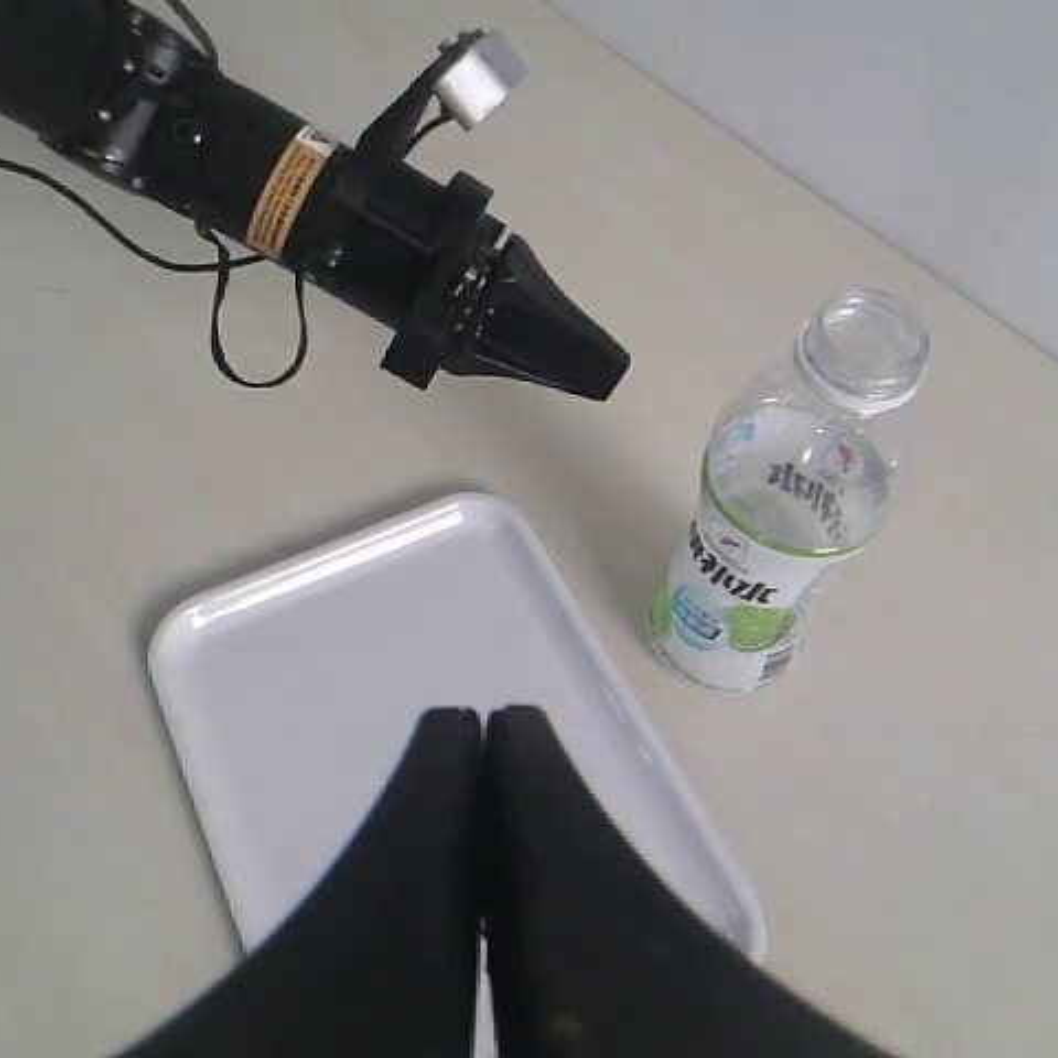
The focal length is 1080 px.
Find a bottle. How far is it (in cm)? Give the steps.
Location: (807, 446)
Opposite edges: (706, 455), (880, 524)
Size in pixels = sqrt((880 - 706)^2 + (524 - 455)^2) = 187 px
True size: about 6.6 cm
Depth = focal length * true size / size in pixels = 1080 * 6.6 / 187 = 38.1 cm
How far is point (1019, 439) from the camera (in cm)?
61.6
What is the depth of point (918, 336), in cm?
35.0
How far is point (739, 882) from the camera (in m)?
0.469
